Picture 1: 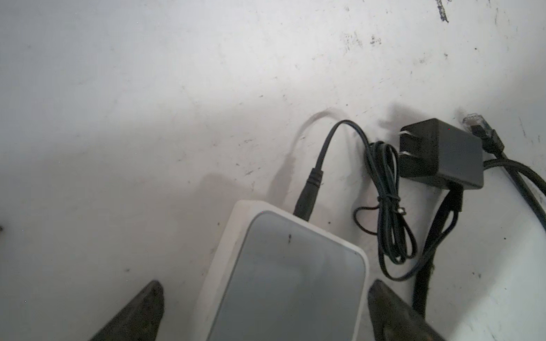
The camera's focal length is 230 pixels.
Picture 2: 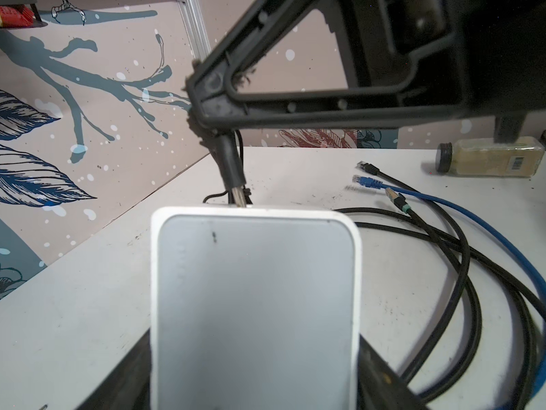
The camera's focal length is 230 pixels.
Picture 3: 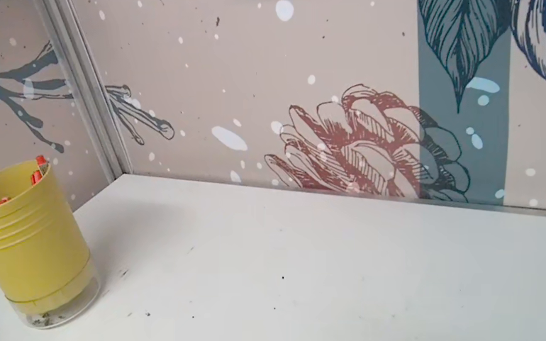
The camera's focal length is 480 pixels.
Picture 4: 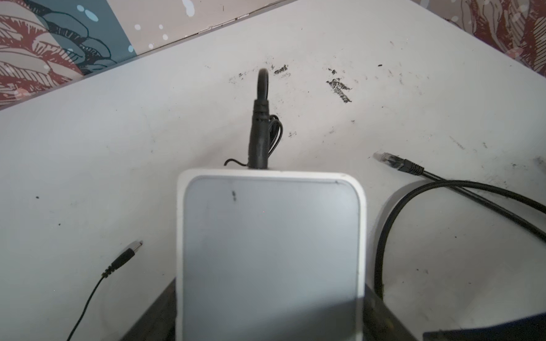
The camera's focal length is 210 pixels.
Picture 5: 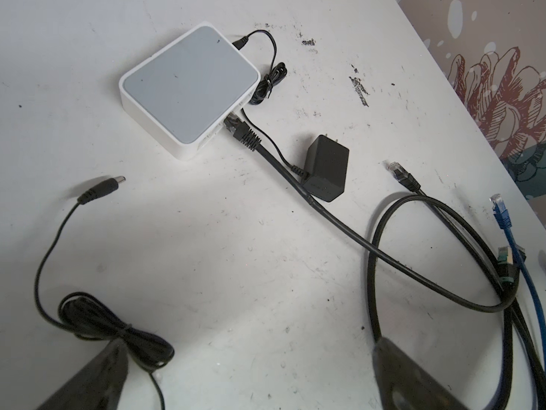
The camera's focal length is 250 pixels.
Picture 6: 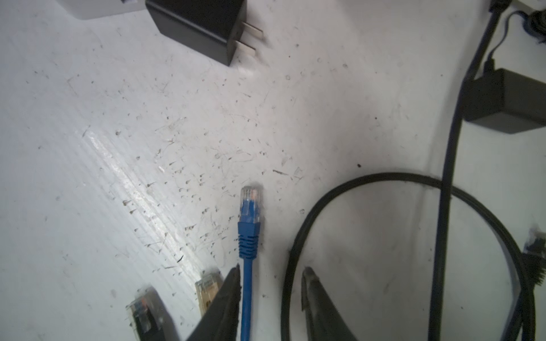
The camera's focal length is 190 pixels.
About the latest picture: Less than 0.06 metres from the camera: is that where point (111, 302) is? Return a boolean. false
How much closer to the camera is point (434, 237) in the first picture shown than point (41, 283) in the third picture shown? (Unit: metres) 0.308 metres
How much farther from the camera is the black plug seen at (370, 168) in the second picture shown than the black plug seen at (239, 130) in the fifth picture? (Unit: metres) 0.227 metres
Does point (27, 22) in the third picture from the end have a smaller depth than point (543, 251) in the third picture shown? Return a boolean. true
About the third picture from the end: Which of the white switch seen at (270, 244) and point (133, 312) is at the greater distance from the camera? point (133, 312)
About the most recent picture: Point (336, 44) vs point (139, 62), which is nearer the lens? point (139, 62)
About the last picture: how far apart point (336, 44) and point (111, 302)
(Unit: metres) 0.230 metres
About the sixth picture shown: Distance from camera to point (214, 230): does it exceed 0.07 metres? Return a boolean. true
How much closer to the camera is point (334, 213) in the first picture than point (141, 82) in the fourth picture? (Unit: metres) 0.156 metres
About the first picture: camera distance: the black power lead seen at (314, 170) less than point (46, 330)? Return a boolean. false
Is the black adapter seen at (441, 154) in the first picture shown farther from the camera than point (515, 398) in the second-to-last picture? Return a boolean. false
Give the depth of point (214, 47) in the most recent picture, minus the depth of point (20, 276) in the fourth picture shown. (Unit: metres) -0.065 metres
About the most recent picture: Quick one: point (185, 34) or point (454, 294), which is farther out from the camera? point (454, 294)
